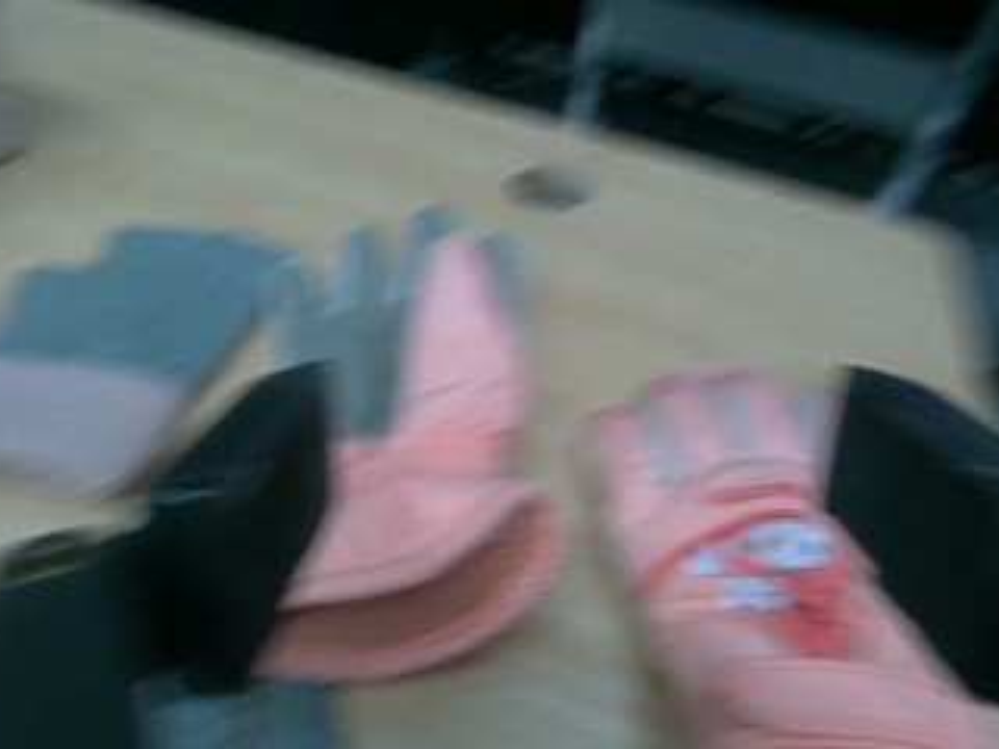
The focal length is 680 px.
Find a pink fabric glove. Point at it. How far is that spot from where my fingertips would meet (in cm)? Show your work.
Where the fingertips would meet: at (564, 426), depth ≈ 11.2 cm
Pink fabric glove: at (432, 566), depth ≈ 18.2 cm
Ahead = object depth − fingertip depth = 18.2 − 11.2 = 7.0 cm
Right of the fingertips ≈ -3.0 cm
Down from the fingertips ≈ 4.3 cm
Distance = √(ahead² + right² + down²) = √(7.0² + (-3.0)² + 4.3²) = 8.7 cm
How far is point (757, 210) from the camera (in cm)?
44.1
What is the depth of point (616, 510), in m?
0.230
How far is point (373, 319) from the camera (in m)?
0.274
